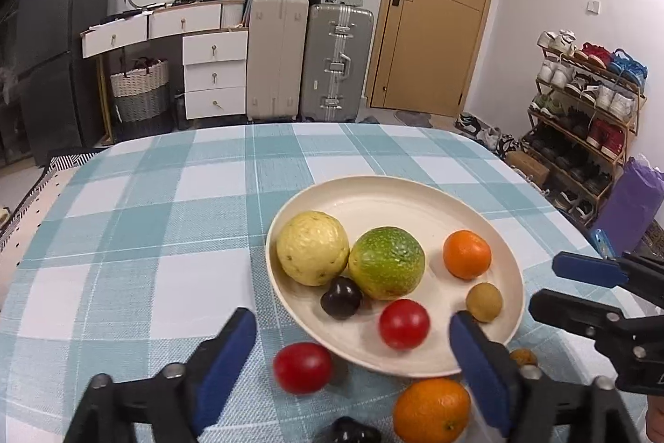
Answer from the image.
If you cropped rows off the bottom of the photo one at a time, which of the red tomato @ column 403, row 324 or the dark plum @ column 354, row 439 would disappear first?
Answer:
the dark plum
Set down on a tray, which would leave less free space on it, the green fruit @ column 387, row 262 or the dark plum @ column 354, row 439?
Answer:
the green fruit
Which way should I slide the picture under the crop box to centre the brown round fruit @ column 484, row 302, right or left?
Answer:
left
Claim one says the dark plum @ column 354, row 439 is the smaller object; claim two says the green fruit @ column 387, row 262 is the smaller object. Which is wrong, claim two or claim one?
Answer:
claim two
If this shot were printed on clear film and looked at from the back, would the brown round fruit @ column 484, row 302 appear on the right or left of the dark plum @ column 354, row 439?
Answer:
left
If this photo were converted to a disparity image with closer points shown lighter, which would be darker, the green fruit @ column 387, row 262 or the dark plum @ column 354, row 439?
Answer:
the green fruit
